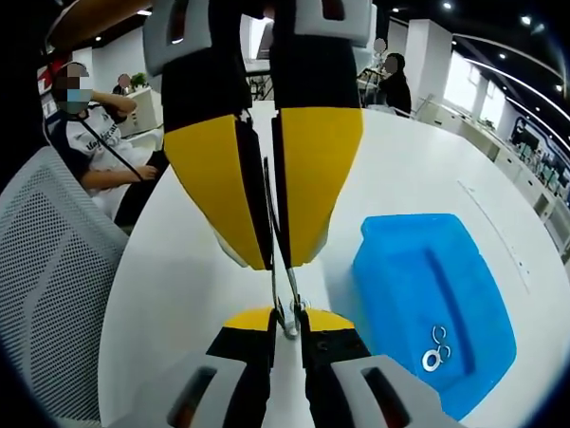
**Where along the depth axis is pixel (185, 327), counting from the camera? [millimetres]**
Around 124 mm.

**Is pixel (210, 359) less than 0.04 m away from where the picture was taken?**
No.

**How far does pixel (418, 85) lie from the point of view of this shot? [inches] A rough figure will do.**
Roughly 101 in.

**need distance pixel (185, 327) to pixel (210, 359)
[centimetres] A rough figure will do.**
Looks like 9 cm.

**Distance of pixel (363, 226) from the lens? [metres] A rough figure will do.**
0.14 m.

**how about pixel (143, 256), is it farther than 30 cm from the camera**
No.

